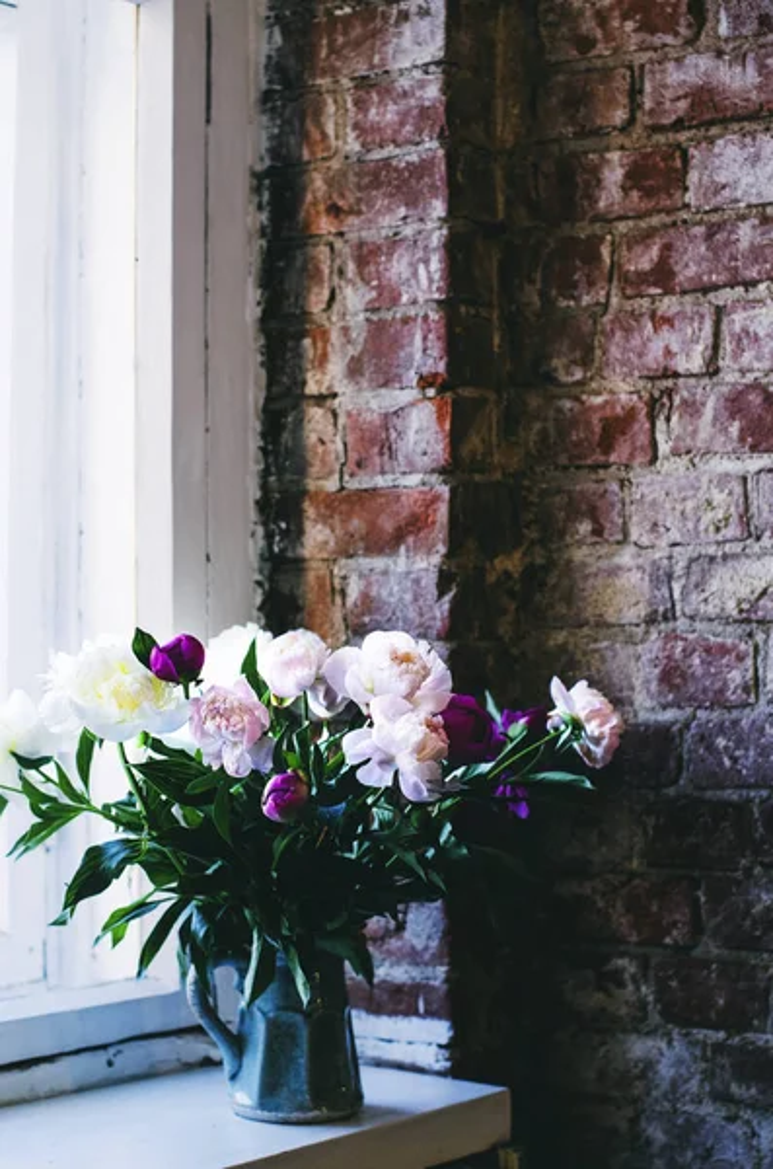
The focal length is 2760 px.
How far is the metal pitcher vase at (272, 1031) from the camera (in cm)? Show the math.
Endpoints: (188, 1003), (348, 1003)
Real size ≈ 13.8 cm
Apparent size = 348 - 188 = 160 px
Distance = focal length × real size / apparent size = 2760 × 13.8 / 160 = 238.1 cm
